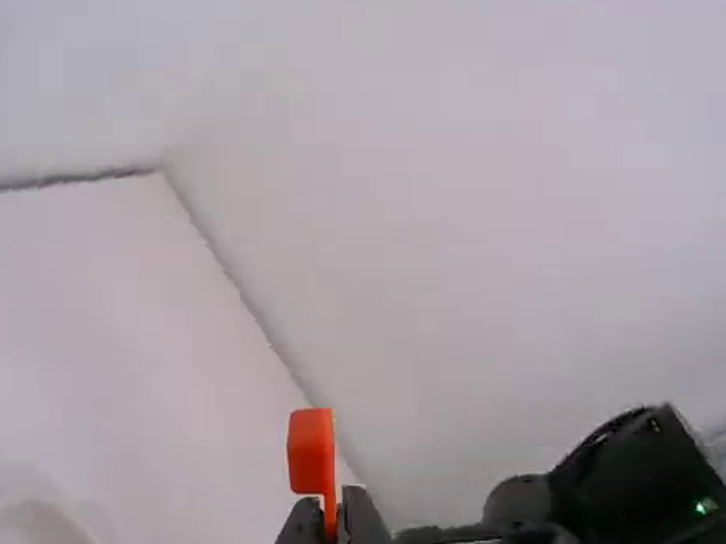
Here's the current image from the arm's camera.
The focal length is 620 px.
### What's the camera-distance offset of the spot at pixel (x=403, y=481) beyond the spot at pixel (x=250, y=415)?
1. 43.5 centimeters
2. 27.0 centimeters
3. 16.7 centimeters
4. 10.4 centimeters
3

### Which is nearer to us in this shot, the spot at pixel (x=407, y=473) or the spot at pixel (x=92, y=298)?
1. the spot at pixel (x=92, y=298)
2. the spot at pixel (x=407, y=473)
1

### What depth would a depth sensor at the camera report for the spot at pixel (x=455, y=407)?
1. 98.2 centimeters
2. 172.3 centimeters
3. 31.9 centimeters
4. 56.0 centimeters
1

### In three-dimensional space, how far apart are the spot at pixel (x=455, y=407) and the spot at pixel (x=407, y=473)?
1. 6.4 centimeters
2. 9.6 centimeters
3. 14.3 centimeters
3

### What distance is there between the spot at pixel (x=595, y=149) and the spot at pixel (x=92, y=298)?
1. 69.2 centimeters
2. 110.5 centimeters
1

